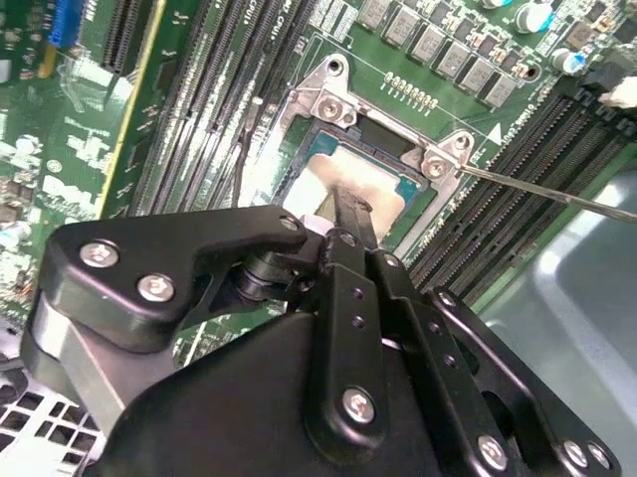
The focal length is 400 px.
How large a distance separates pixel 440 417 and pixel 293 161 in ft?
0.359

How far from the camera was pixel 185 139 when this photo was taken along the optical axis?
0.502 ft

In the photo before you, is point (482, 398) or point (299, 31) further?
point (299, 31)

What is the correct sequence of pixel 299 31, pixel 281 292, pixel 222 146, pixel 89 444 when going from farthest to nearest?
1. pixel 89 444
2. pixel 222 146
3. pixel 299 31
4. pixel 281 292

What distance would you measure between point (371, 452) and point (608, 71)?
13.6 cm

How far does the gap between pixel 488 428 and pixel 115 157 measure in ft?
0.407

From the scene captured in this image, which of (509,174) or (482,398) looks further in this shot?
(509,174)

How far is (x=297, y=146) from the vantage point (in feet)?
0.505

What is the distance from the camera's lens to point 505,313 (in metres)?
0.183

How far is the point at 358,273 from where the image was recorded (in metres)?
0.107

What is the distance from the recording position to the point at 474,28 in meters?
0.133

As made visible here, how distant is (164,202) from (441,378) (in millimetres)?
133

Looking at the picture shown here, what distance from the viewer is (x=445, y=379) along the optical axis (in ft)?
0.255

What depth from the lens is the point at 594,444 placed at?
86 mm

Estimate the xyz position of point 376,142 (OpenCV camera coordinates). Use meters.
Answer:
(0.023, -0.037, 0.153)

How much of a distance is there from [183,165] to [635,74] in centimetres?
16.3

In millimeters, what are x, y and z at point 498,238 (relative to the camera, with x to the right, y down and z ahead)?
(80, 1, 172)

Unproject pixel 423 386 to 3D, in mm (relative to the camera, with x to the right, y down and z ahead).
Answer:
(22, 31, 80)

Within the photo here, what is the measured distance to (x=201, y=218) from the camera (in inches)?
3.70

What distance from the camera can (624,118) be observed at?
0.445 ft

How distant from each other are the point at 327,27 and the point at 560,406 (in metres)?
0.132

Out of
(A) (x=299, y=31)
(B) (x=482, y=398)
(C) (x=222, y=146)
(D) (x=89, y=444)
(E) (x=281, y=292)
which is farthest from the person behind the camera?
(D) (x=89, y=444)

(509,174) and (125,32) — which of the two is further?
(509,174)
